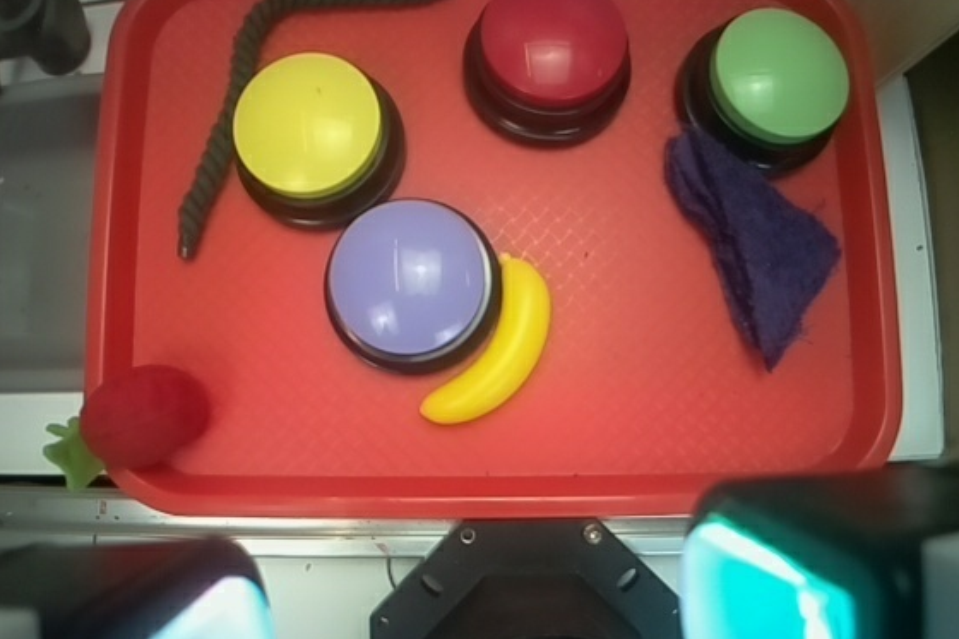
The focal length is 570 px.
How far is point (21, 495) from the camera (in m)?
0.283
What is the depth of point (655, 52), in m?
0.299
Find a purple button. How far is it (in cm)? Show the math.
Location: (413, 278)
Endpoints: (326, 285), (499, 285)
Size in pixels = 499 - 326 = 173 px
Actual size: about 8.1 cm
Distance = focal length * actual size / size in pixels = 570 * 8.1 / 173 = 26.7 cm
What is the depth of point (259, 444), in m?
0.285
